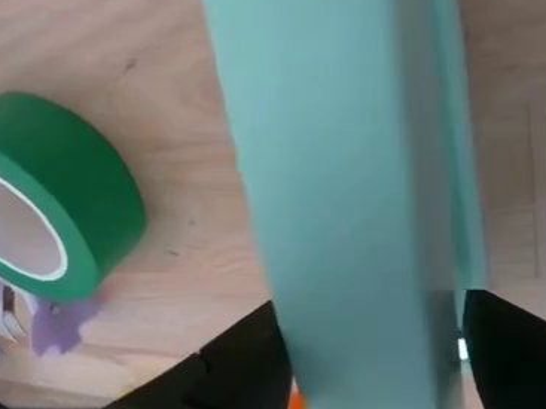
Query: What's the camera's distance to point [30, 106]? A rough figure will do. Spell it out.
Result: Fourteen centimetres.
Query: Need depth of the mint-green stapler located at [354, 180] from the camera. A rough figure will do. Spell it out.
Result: Seven centimetres.
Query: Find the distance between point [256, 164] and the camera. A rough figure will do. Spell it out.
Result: Seven centimetres.
